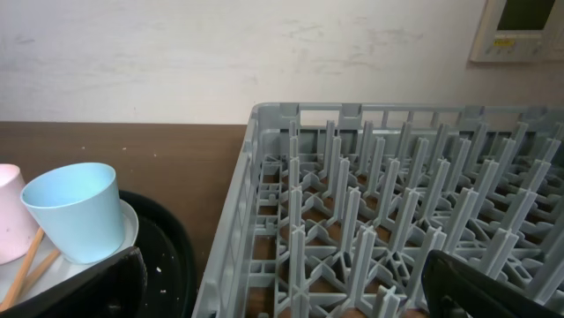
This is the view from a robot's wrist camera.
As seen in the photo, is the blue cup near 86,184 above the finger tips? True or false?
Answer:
True
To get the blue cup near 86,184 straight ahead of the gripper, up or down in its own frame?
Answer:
Down
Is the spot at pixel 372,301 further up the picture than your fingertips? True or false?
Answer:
False
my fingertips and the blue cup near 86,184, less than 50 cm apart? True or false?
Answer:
True
